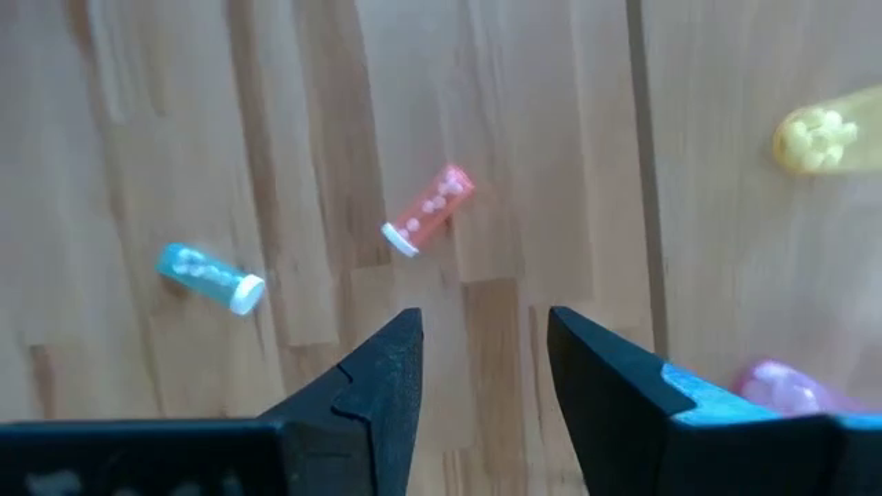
Question: Is the claw hovering to the right of the white cap located at 250,290?
Options: Yes | No
Answer: Yes

Question: Which side of the white cap located at 250,290 is the yellow bottle located at 828,143 on in the image, left or right?
Options: left | right
Answer: right

Question: What horizontal direction, left or right, takes the pink bottle located at 408,232 to the yellow bottle located at 828,143 in this picture?
Options: left | right
Answer: right

Question: As seen in the frame, should the pink bottle located at 408,232 be carried up or down to reach the yellow bottle located at 828,143?
Options: down | up
Answer: up

Question: If someone slid the white cap located at 250,290 over to the yellow bottle located at 828,143, would it travel up or down in the frame?
Options: up | down
Answer: up

Question: Versus the yellow bottle located at 828,143, is the pink bottle located at 408,232 closer or farther in camera depth?
Options: farther | closer
Answer: farther

Question: Is it true that advancing the gripper 350 mm would make its fingertips undershoot the white cap located at 250,290?
Options: No | Yes
Answer: No

